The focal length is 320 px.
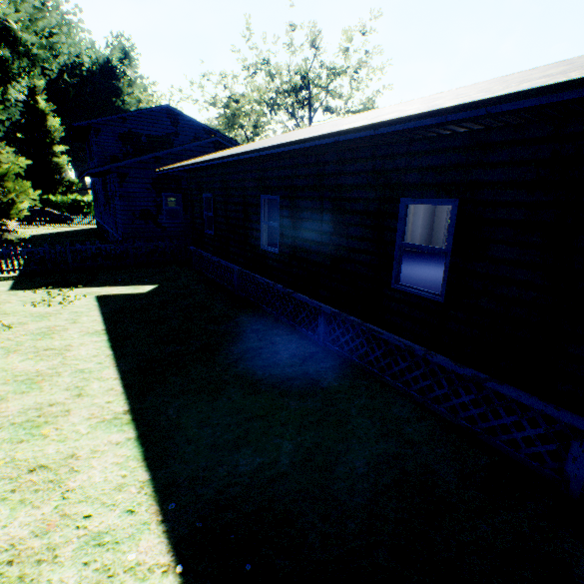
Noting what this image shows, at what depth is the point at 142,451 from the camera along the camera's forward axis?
4644mm

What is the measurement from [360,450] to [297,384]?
6.21ft

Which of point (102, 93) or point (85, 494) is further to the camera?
point (102, 93)

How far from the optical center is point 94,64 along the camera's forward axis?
205ft

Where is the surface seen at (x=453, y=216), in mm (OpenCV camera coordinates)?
(2426, -1140, 4664)

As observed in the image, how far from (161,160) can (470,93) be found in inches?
637

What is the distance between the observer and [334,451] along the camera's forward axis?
4671 mm

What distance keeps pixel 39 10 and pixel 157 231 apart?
745 inches

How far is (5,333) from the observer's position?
8.29 m

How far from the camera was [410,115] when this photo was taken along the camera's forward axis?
359 centimetres

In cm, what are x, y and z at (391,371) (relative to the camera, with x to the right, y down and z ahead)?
(197, 155, 626)

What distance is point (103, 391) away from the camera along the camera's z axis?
19.7ft

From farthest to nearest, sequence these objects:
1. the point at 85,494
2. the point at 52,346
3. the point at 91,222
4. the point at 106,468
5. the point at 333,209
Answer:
the point at 91,222 → the point at 52,346 → the point at 333,209 → the point at 106,468 → the point at 85,494

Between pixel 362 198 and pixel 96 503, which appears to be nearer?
pixel 96 503

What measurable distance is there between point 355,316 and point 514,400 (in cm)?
308

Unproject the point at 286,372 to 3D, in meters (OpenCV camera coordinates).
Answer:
(-0.10, 1.67, 6.70)

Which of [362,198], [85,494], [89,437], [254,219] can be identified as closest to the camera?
[85,494]

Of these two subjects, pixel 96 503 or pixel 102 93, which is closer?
pixel 96 503

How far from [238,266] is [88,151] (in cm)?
2699

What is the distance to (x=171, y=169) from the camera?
12296mm

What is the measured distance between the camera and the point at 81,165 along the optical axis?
2920 inches

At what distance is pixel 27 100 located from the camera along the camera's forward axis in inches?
1747

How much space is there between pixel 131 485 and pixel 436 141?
6328 mm
